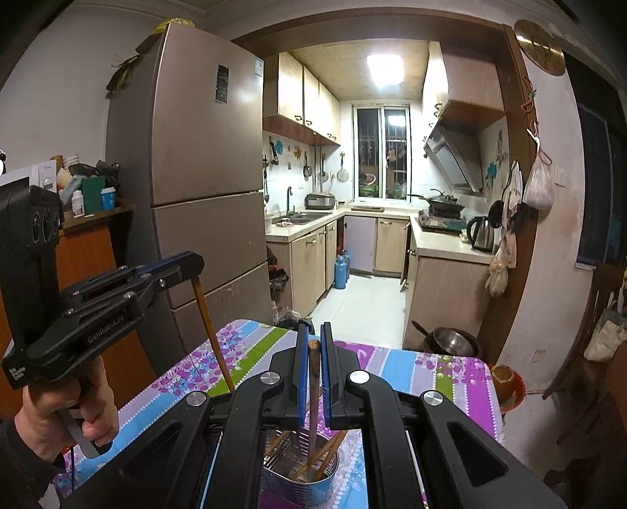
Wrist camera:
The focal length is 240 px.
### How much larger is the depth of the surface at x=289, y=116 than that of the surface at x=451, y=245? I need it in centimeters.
about 29.4 cm

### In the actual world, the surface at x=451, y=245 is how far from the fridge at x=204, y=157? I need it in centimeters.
about 140.3 cm

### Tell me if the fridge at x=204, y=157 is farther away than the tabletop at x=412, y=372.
yes

